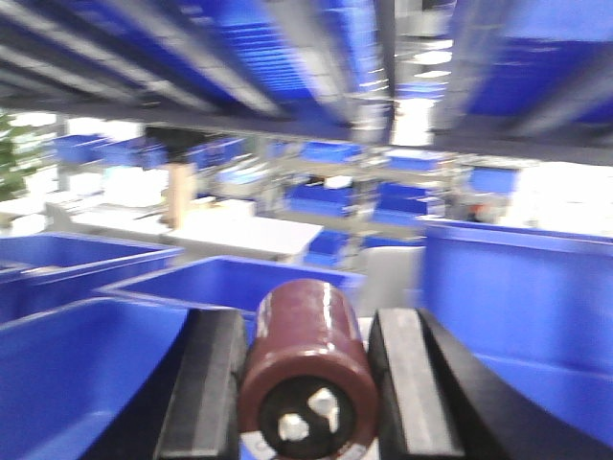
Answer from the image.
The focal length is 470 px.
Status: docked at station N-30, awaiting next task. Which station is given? N-30.
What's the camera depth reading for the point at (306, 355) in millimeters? Approximately 101mm
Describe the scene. A gripper with dark fingers and a dark reddish-brown, rounded part between them points toward rows of blue bins. The bins sit on several levels of shelving, and the background is blurry and brightly lit.
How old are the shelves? Can't tell from the photo.
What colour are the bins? Blue.
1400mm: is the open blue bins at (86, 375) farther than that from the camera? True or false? False
